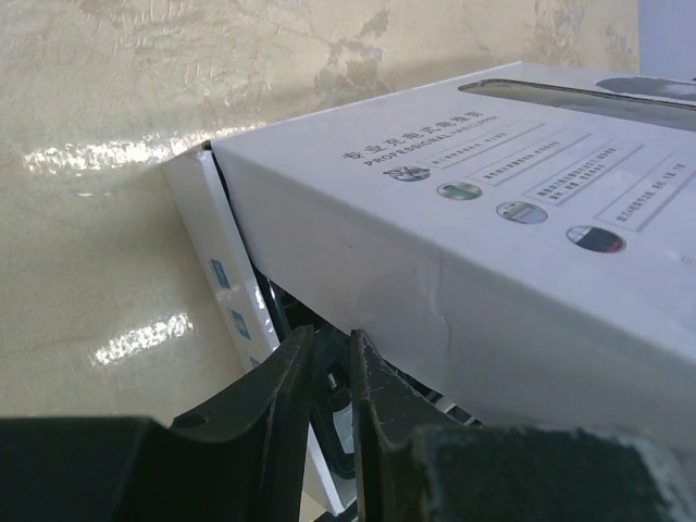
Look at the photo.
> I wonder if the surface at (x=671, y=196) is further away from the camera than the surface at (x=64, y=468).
yes
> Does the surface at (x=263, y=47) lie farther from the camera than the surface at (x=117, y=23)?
yes
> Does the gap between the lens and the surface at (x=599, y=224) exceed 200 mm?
no
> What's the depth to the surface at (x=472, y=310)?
about 106 mm
